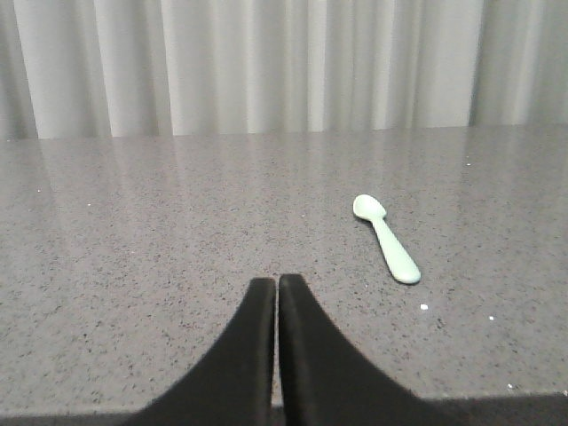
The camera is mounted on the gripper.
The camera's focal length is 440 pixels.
(1) Tool tip moves 20 cm along its heading. Still short of the spoon afterwards?
Solution: Yes
(2) Horizontally speaking, is the spoon right of the tool tip?
Solution: Yes
